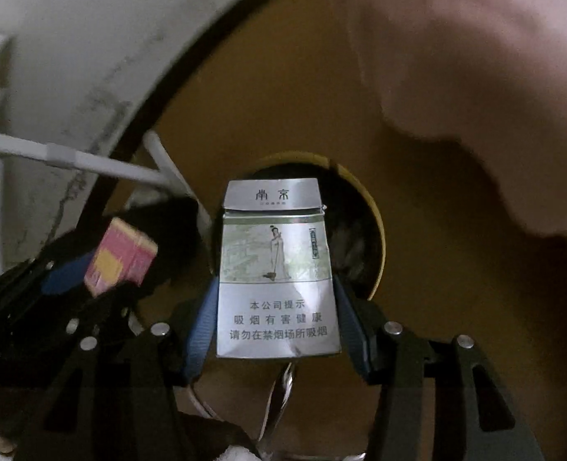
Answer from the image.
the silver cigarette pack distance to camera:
11 centimetres
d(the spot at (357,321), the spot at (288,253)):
5 centimetres
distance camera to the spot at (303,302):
11 centimetres
